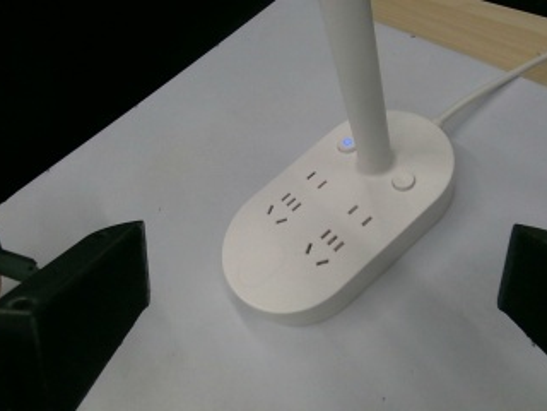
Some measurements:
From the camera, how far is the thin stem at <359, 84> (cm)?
19.1
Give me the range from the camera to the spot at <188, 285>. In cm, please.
29.1
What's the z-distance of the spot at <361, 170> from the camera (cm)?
25.0
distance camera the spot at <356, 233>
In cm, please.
23.1
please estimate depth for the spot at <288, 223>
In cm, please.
25.3
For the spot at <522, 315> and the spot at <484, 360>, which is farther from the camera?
spot at <484, 360>
